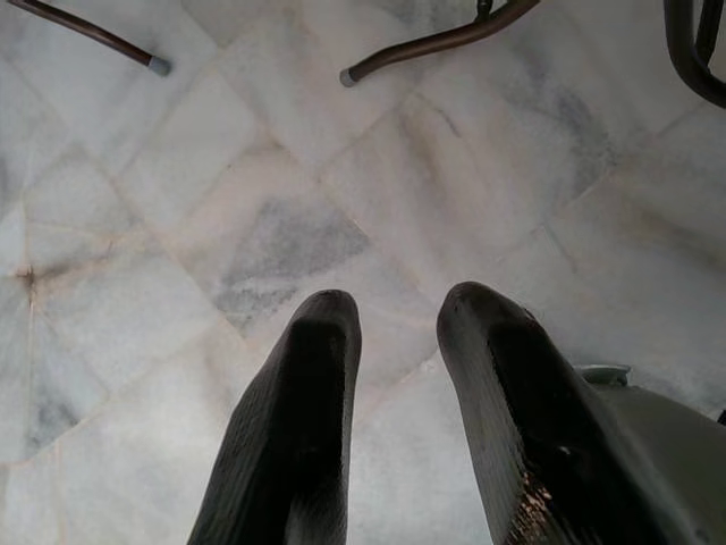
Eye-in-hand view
Where along the depth axis is pixel (420,353), counting from the camera?
[1] 65.4 cm [2] 32.5 cm
[1] 65.4 cm
Where along the depth axis is pixel (397,235), counting from the camera?
[1] 67.5 cm [2] 15.2 cm [3] 7.2 cm [4] 32.1 cm
[1] 67.5 cm
Where along the depth axis is pixel (66,426), counting from the camera?
[1] 18.5 cm [2] 37.2 cm [3] 74.8 cm
[3] 74.8 cm
